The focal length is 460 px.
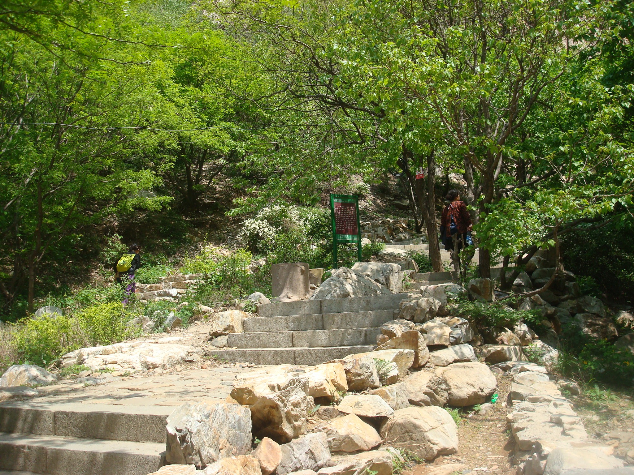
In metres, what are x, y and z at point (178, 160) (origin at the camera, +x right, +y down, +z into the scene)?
(-5.69, -3.16, 19.02)

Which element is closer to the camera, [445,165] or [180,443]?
[180,443]

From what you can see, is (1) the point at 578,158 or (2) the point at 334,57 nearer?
(1) the point at 578,158

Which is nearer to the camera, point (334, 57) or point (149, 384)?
point (149, 384)

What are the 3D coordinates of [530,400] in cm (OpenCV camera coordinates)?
(212, 162, 461)

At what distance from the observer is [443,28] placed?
352 inches

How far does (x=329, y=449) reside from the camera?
372 cm

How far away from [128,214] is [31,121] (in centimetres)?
660

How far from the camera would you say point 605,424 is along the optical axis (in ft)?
13.5

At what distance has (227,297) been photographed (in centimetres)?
1005

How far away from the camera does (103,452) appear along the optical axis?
350 cm

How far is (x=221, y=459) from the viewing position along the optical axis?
310 cm

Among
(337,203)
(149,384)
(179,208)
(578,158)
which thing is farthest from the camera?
(179,208)

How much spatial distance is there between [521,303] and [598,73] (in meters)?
3.92

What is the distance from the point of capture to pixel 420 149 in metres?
7.76

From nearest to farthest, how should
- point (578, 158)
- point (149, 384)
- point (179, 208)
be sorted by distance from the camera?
point (149, 384) < point (578, 158) < point (179, 208)

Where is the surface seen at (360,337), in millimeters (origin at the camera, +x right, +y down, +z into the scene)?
(622, 1422, 6590)

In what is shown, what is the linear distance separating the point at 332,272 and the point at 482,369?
15.4 feet

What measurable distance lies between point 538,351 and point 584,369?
2.09 ft

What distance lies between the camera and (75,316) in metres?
7.66

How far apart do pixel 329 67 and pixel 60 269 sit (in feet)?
37.0

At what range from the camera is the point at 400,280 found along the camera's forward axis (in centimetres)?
917

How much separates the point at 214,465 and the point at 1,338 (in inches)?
232
